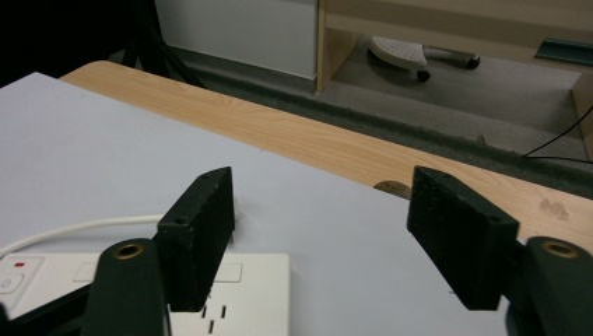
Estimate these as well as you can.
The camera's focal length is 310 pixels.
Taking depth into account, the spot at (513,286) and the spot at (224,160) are 291 mm apart.
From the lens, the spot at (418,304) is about 221 mm away.
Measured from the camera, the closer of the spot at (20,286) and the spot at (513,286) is the spot at (513,286).
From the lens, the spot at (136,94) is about 460 mm away.
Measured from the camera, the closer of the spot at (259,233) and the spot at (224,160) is the spot at (259,233).
